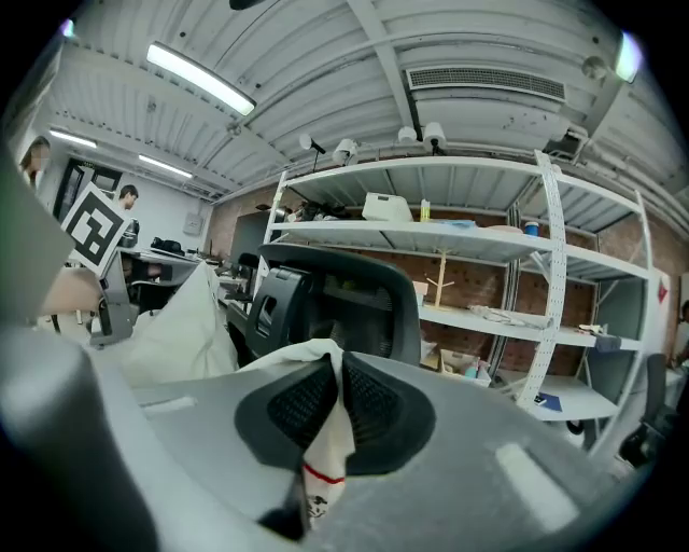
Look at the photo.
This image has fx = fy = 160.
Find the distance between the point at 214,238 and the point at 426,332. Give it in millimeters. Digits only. 4874
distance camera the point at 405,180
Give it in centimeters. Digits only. 101.0
